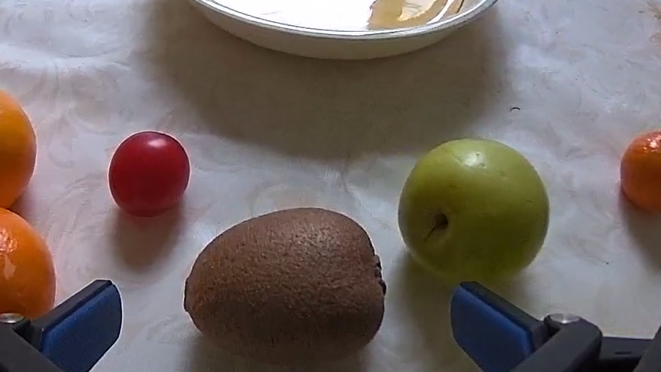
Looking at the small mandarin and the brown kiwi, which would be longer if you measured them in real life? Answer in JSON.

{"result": "brown kiwi"}

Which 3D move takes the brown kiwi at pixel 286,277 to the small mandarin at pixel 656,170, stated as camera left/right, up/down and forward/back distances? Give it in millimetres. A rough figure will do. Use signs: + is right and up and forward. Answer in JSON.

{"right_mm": 163, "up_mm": 29, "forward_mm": 40}

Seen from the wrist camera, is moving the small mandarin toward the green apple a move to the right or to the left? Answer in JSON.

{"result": "left"}

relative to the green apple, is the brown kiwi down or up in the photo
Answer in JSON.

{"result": "down"}

